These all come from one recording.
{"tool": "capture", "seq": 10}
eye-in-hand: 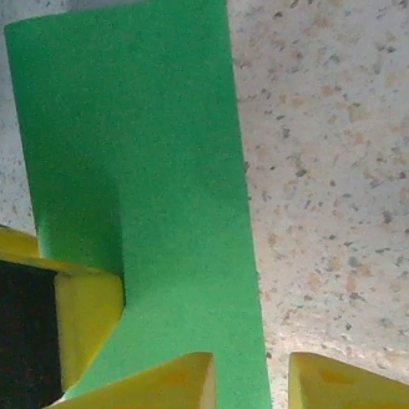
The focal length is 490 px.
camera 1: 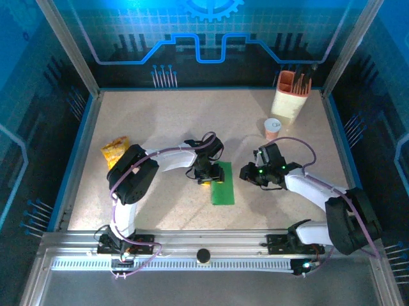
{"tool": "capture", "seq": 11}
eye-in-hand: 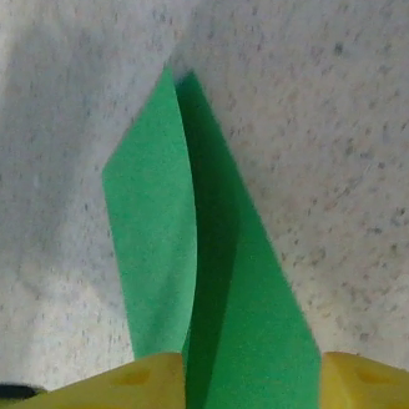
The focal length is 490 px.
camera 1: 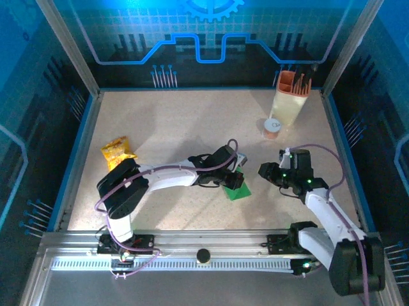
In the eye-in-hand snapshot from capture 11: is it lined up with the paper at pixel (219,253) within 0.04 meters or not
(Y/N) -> N.
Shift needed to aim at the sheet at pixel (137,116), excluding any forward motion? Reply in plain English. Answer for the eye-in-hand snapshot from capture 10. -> Correction is 0.037 meters left and 0.024 meters up.
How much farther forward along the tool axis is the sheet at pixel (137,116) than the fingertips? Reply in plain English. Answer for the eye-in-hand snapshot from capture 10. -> 0.090 meters forward.
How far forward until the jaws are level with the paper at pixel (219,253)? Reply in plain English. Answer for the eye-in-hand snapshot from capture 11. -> Something like 0.120 meters.
